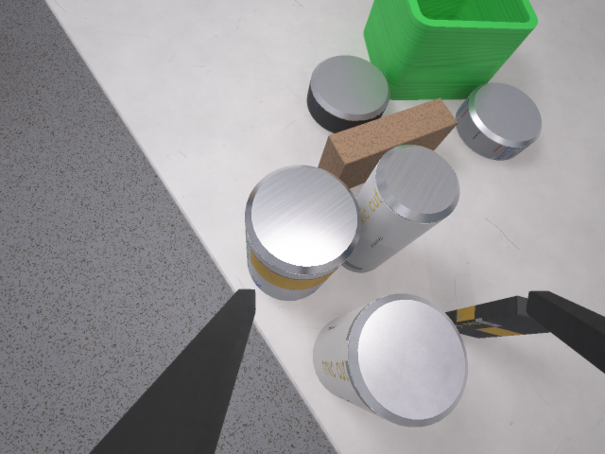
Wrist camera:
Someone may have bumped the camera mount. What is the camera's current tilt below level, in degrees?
68

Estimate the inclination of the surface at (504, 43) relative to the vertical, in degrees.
0

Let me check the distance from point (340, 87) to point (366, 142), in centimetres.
8.8

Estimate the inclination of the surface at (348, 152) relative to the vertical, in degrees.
90

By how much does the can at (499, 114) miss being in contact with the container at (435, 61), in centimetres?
0.4

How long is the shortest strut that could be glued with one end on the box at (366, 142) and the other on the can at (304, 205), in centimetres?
4.1

